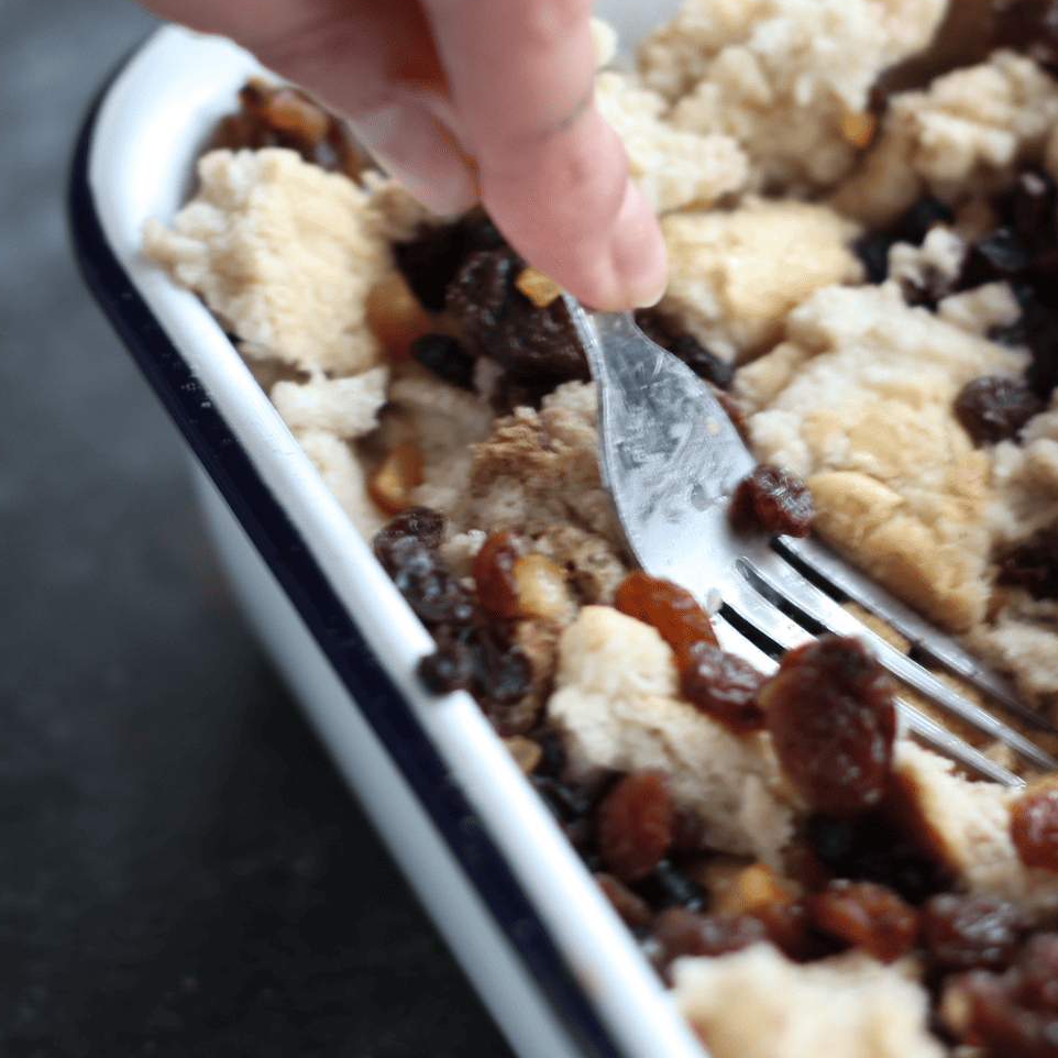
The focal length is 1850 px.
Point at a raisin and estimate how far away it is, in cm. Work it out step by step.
Pixel: (833, 724)
Endpoints: (820, 639), (846, 814)
Span in pixels = √((846 - 820)² + (814 - 639)²) = 177 px
Real span ≈ 1.7 cm
Distance = focal length × real span / span in pixels = 1850 × 1.7 / 177 = 17.8 cm
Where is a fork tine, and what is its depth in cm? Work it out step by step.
Pixel: (884, 651)
Endpoints: (741, 559), (1053, 767)
Span in pixels = √((1053 - 741)² + (767 - 559)²) = 375 px
Real span ≈ 4.1 cm
Distance = focal length × real span / span in pixels = 1850 × 4.1 / 375 = 20.2 cm
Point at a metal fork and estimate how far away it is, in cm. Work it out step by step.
Pixel: (756, 574)
Endpoints: (565, 305), (1021, 784)
Span in pixels = √((1021 - 565)² + (784 - 305)²) = 661 px
Real span ≈ 7.2 cm
Distance = focal length × real span / span in pixels = 1850 × 7.2 / 661 = 20.2 cm
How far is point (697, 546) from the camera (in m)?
0.203
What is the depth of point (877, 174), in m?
0.236
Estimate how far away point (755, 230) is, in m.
0.226
